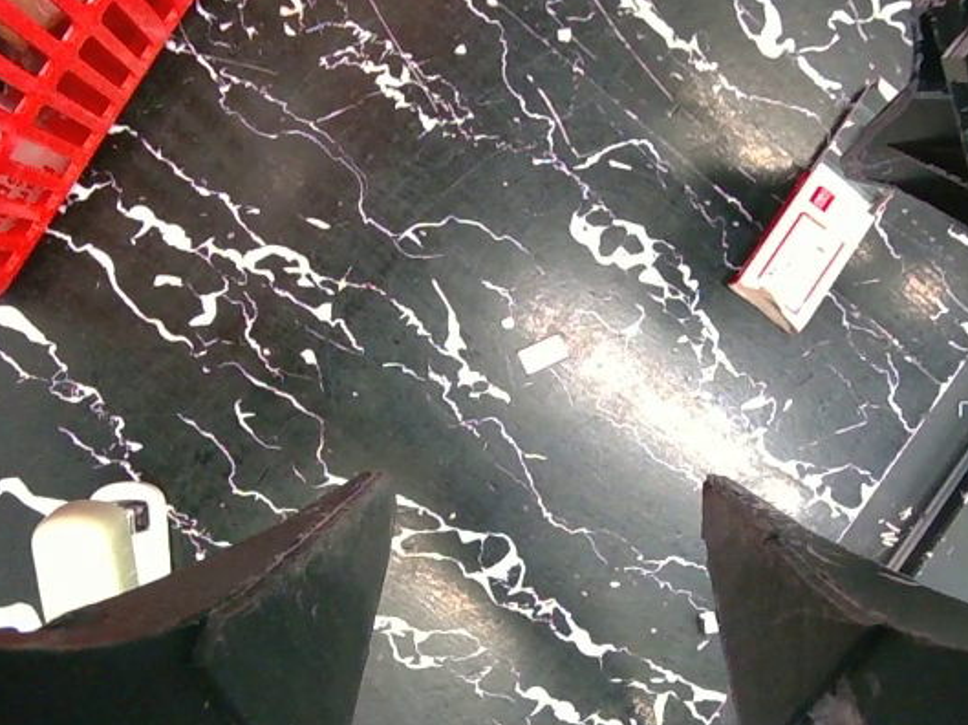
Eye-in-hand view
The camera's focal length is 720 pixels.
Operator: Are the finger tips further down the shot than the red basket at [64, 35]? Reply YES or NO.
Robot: YES
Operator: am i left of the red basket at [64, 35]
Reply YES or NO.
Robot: NO
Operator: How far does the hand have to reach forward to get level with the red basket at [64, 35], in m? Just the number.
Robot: 0.163
